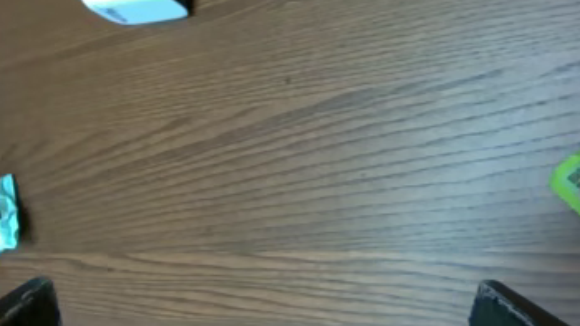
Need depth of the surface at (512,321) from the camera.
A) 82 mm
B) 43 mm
A
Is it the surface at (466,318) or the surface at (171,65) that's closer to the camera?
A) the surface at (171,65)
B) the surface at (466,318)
B
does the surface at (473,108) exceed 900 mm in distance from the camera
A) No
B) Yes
A
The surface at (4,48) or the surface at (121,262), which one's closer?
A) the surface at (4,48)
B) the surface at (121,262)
B
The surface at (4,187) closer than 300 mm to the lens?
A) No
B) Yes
A
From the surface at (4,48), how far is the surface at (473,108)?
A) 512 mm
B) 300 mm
A
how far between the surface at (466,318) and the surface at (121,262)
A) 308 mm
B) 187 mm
A
